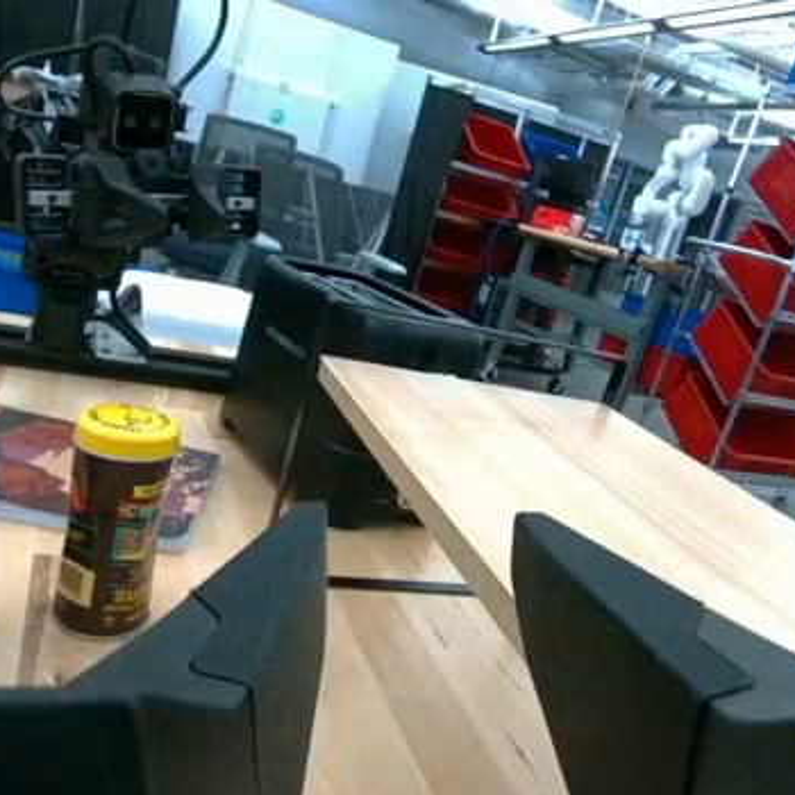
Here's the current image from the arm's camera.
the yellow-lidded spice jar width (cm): 4.0
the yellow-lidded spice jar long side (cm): 11.6
